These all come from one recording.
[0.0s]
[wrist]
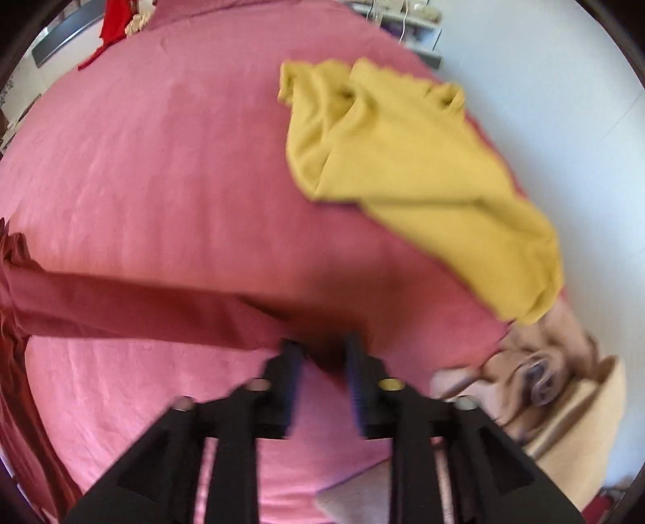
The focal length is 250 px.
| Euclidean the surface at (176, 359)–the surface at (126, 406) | 7.8 cm |
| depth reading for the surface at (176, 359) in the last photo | 14.6 cm |
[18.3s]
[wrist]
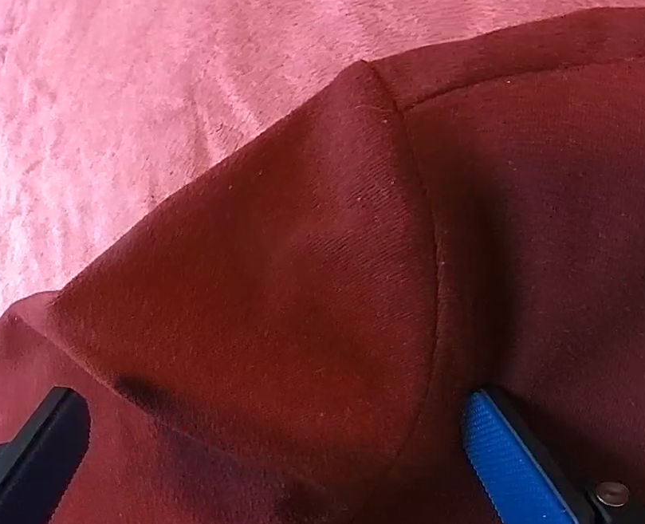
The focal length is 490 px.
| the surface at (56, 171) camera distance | 19.1 cm |
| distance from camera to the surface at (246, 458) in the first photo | 4.7 cm |
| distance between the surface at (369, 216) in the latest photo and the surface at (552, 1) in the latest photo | 7.9 cm |
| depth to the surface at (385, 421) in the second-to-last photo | 6.8 cm |
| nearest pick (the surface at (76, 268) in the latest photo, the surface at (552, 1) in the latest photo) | The surface at (552, 1) in the latest photo |
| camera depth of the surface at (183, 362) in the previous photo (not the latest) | 14.6 cm |
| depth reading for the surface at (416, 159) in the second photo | 11.3 cm |
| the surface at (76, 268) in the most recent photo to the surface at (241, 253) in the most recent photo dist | 8.8 cm |
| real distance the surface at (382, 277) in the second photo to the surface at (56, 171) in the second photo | 15.8 cm |
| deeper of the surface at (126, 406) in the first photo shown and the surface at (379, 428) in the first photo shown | The surface at (126, 406) in the first photo shown |
